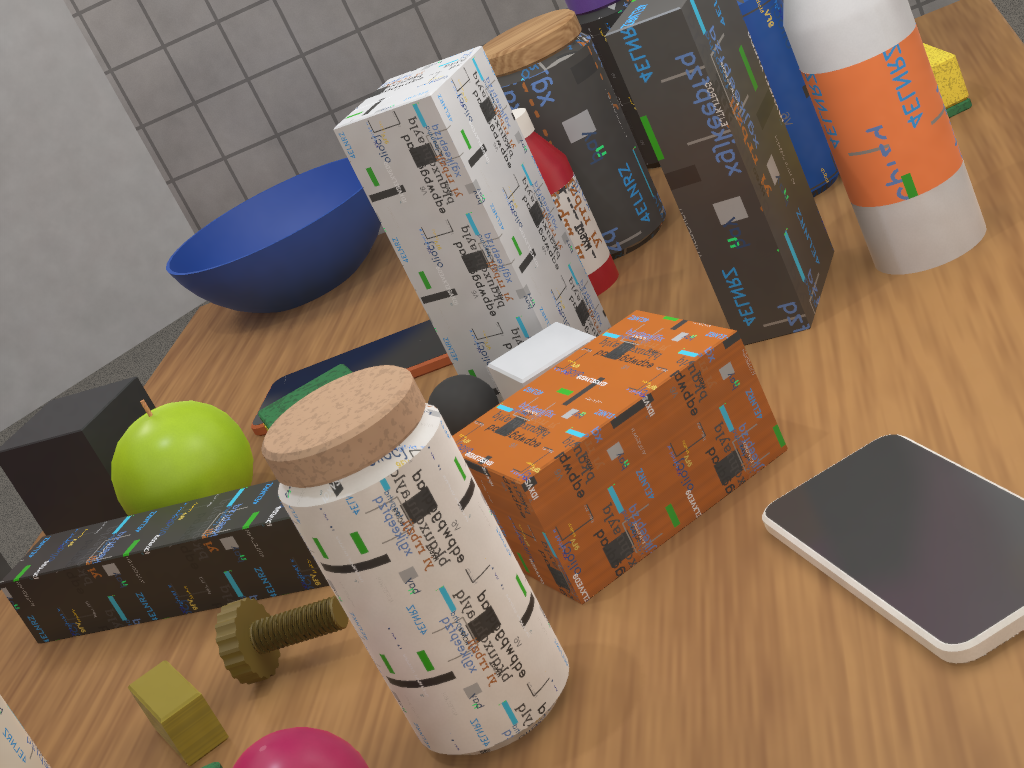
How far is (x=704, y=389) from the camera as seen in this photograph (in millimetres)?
674

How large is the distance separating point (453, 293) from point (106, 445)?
248 mm

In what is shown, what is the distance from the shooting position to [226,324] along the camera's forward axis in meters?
1.280

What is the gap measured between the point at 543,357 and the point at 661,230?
25.9 cm

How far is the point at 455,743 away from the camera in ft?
1.941

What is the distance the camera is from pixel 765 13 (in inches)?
35.93

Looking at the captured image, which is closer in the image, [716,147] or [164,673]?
[164,673]

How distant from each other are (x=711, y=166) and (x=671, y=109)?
0.114ft

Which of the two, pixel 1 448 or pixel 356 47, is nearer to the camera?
pixel 1 448

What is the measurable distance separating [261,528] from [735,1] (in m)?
0.363

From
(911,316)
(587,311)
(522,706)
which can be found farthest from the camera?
(587,311)

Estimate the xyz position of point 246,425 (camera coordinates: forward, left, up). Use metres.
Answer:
(1.044, 0.177, -0.028)

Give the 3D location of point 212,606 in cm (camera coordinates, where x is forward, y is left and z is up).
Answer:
(81.4, 15.6, -11.6)

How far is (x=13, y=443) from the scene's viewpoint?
96.4cm

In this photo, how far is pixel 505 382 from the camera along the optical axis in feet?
2.650

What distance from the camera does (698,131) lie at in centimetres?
76.2

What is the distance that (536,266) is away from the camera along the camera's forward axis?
84.6cm
